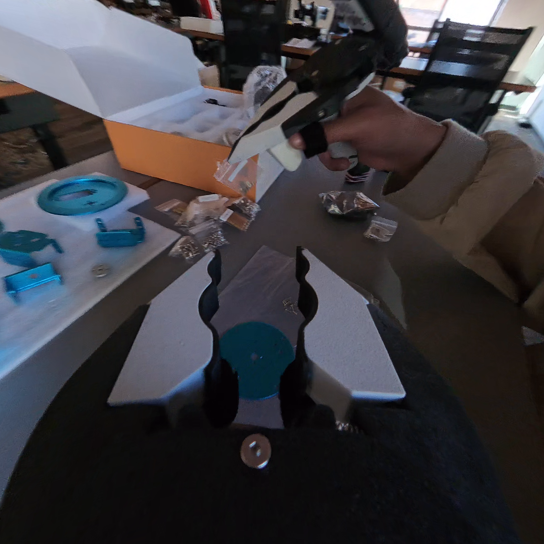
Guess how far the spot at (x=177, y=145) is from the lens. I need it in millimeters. 408 millimeters
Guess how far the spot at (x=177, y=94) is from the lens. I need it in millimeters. 569 millimeters
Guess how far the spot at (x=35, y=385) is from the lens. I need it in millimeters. 212 millimeters
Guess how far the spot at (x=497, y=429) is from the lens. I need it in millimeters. 232 millimeters
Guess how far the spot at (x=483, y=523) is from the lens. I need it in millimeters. 45 millimeters
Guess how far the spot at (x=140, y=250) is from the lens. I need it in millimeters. 334 millimeters
